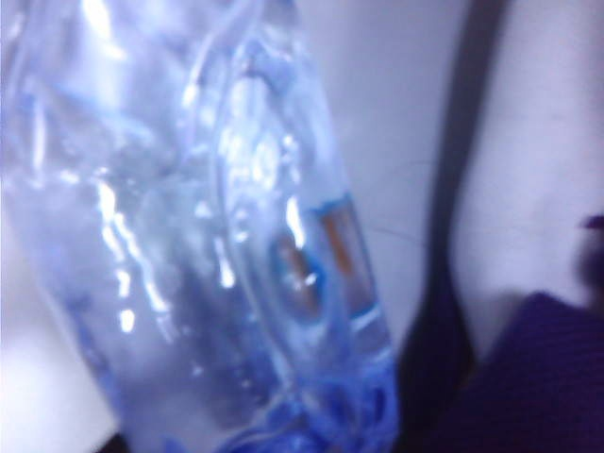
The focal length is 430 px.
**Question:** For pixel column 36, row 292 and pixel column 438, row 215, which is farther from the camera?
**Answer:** pixel column 438, row 215

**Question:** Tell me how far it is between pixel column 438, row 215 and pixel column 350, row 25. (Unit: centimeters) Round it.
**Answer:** roughly 6 centimeters

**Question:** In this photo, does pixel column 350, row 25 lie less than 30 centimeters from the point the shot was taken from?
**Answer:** yes

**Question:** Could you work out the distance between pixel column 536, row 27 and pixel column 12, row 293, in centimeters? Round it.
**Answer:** roughly 14 centimeters

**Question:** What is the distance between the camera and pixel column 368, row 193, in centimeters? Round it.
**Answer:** roughly 13 centimeters

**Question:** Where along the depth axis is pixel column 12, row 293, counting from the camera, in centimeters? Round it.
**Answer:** roughly 10 centimeters

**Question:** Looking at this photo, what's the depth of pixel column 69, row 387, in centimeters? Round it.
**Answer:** roughly 11 centimeters

